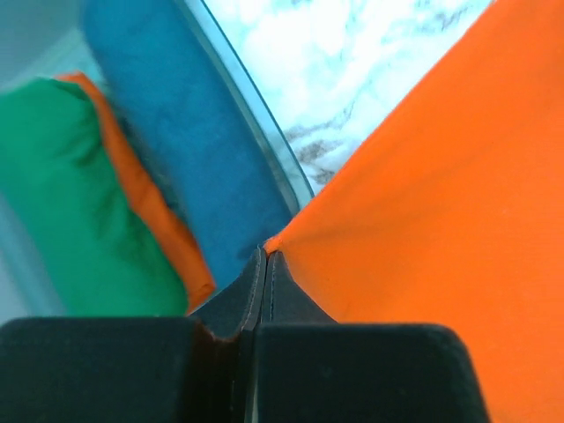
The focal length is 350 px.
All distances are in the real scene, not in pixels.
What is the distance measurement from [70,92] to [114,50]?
0.05 m

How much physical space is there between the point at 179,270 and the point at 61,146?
13.1cm

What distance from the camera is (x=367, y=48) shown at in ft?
1.01

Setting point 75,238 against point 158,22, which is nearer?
point 75,238

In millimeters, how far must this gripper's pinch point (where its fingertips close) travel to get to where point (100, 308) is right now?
163

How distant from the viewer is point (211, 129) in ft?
0.89

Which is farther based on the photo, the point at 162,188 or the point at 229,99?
the point at 162,188

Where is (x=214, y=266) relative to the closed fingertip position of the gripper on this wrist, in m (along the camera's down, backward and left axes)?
(0.020, -0.116, 0.047)

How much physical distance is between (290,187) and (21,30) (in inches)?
11.04

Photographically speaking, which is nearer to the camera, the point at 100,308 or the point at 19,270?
the point at 100,308

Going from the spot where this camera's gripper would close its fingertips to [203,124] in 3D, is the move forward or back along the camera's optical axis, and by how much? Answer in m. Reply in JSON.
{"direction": "forward", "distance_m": 0.124}

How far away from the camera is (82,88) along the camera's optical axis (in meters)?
0.29

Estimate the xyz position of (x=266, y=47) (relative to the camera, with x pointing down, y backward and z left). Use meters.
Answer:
(-0.160, -0.326, 0.017)

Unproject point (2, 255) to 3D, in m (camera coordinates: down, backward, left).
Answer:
(0.033, -0.288, 0.238)

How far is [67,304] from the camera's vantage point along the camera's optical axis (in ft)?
0.84

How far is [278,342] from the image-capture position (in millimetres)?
32

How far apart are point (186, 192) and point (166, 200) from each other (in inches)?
2.57

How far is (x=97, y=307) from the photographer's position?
244 millimetres

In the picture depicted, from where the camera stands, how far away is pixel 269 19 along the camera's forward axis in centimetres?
32.5

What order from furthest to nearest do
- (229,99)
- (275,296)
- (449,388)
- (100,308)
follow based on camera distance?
(229,99), (100,308), (275,296), (449,388)

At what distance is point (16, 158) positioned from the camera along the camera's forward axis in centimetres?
24.9

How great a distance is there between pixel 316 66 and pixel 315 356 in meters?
0.32

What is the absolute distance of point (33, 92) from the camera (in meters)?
0.26

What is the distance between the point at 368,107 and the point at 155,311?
0.802 feet

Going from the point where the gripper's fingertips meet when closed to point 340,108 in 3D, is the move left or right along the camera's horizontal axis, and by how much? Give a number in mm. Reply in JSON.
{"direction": "right", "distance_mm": 58}

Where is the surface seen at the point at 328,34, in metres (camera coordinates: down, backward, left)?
(-0.166, -0.315, -0.040)

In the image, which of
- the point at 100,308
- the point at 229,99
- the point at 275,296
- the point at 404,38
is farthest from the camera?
the point at 404,38
